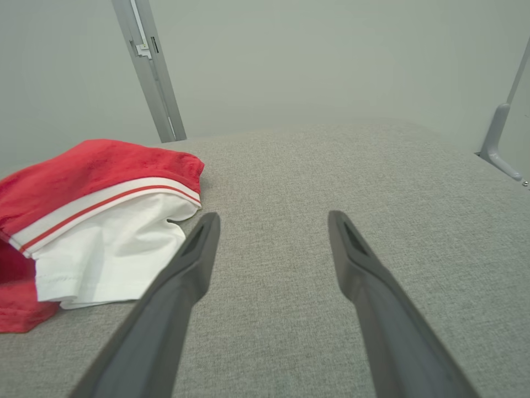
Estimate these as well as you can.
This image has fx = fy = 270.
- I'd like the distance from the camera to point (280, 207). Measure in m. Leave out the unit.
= 0.275
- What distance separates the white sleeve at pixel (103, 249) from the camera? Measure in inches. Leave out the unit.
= 9.0
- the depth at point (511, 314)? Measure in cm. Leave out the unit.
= 17.4
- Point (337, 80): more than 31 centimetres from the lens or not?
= Yes.
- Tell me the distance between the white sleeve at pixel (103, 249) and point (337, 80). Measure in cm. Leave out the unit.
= 69.2
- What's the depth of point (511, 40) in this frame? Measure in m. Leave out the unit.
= 0.684
